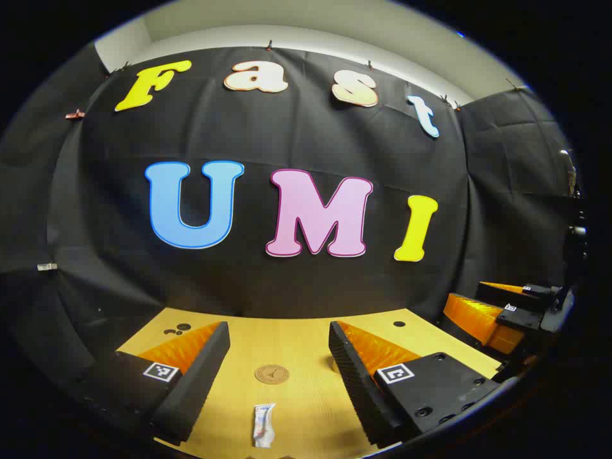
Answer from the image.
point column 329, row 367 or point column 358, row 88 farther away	point column 358, row 88
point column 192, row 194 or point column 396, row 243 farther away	point column 396, row 243
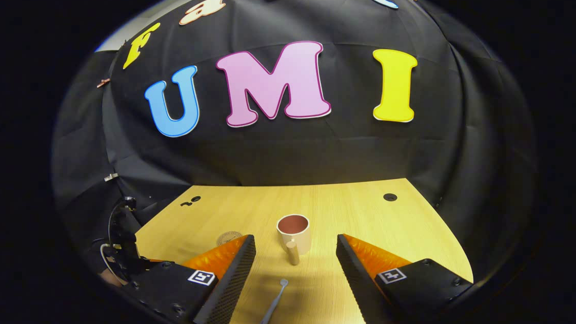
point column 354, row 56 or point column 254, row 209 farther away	point column 254, row 209
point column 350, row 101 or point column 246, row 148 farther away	point column 246, row 148
